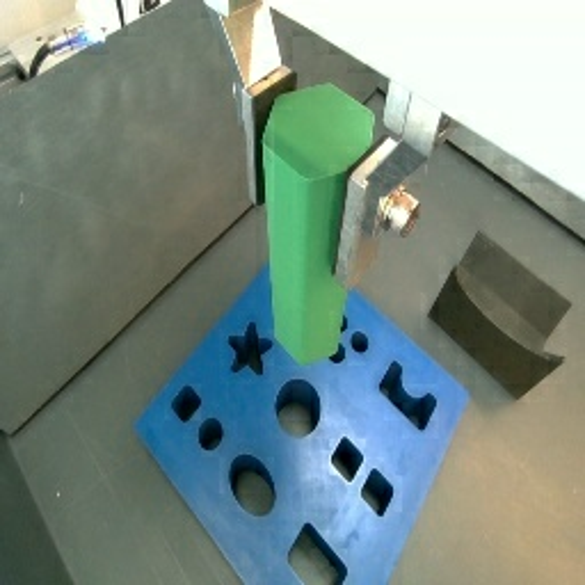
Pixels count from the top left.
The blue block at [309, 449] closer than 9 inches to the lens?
Nope

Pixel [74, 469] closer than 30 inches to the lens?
Yep

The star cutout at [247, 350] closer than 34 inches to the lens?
Yep

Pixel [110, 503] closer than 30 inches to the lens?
Yep

